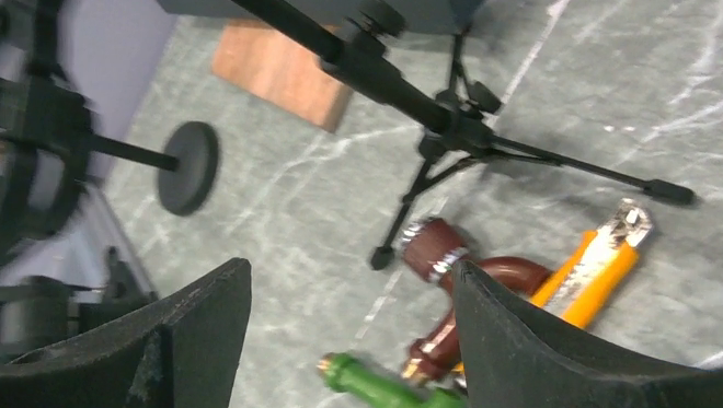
Pixel (429, 90) appears at a camera distance of 0.355 m.
Relative to the camera, pixel (336, 24) sits at a depth of 0.389 m.
Pixel (309, 193) sits 0.416 m from the camera.
The distance from the camera to pixel (667, 233) comes out to 0.240 m.
